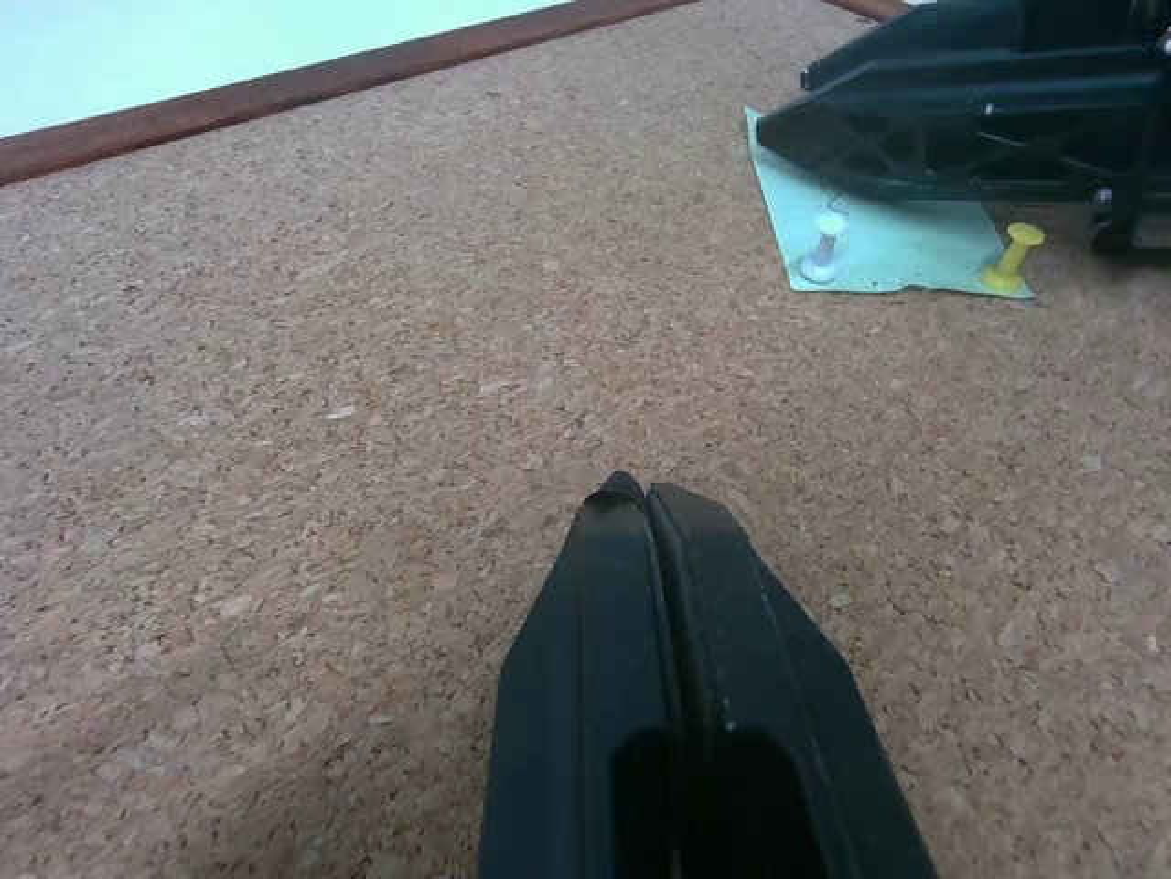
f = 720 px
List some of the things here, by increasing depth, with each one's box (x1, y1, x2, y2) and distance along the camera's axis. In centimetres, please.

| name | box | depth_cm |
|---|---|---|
| white push pin | [800, 212, 849, 284] | 14.4 |
| yellow push pin | [981, 222, 1045, 293] | 14.6 |
| light blue paper | [747, 108, 1032, 298] | 15.2 |

